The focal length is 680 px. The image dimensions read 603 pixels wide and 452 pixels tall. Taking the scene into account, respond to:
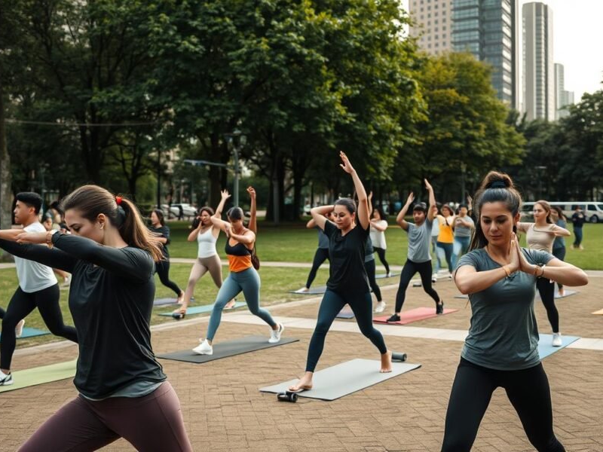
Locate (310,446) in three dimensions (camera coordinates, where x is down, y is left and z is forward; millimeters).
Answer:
(1689, -72, 5180)

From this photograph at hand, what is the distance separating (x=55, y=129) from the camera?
37271mm

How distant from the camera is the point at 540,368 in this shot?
3.73 metres

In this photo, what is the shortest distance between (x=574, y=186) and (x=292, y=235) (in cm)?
5086

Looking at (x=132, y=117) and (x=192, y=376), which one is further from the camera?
(x=132, y=117)

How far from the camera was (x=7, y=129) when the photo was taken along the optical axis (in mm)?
45881

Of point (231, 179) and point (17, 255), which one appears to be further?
point (231, 179)

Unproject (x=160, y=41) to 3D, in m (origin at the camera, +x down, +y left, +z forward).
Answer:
(-8.37, 6.38, 30.53)

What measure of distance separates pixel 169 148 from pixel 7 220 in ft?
32.5

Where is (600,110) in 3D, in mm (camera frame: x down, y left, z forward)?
(-10568, -27283, 62473)

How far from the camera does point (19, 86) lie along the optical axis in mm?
31529

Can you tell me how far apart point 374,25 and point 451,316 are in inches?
1010

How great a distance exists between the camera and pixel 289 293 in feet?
48.9

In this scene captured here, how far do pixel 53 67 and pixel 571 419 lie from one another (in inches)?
1373

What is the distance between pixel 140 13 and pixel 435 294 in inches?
1001

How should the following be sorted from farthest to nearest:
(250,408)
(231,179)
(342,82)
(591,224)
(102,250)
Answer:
(231,179) → (591,224) → (342,82) → (250,408) → (102,250)

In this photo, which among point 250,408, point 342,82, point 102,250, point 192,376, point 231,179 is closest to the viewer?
point 102,250

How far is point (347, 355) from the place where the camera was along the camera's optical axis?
340 inches

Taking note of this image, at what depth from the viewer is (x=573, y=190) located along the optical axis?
254 ft

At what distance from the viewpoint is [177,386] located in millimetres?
7042

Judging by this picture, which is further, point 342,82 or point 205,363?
point 342,82

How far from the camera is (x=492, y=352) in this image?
3.69 meters

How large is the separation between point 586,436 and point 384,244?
11466mm
